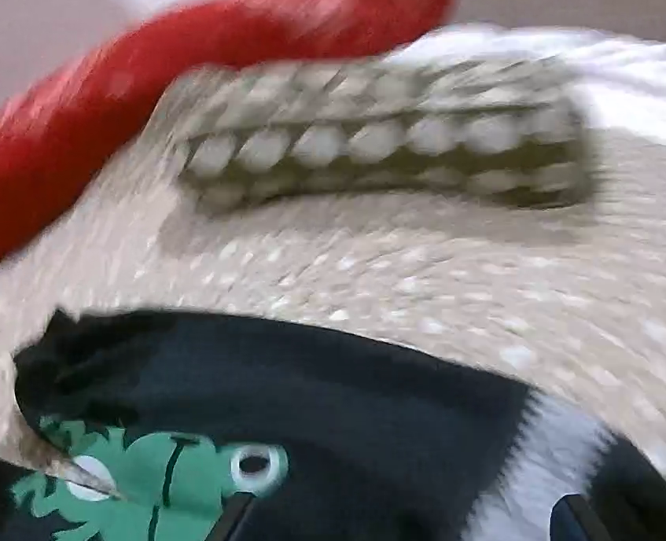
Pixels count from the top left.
> distance from camera to the pants at (337,395)? (in centimeters) Digits only.
23.2
> distance from camera to the frog at (156,482)? (in centimeters) Digits only.
21.0
> distance from camera to the striped waistband at (542,474)? (in centimeters) Digits only.
17.5
> distance from camera to the spot at pixel (597,11)? (in centimeters) Digits only.
150.0
